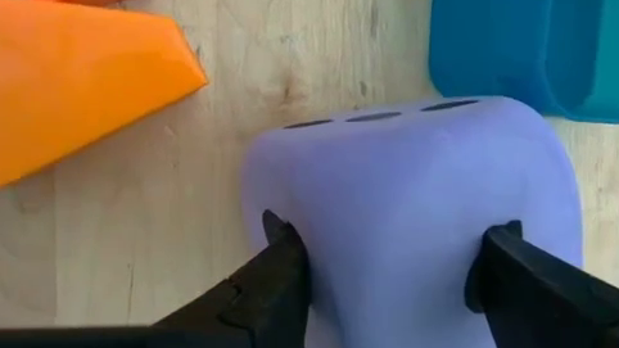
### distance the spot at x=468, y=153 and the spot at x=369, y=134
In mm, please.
Around 22 mm.

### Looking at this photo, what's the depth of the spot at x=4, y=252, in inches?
Around 4 in.

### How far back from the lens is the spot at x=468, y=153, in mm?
Around 87 mm.

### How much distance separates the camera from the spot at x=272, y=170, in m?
Around 0.10 m.

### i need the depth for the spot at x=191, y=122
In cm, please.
Around 12 cm.

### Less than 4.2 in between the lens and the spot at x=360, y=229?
Yes.

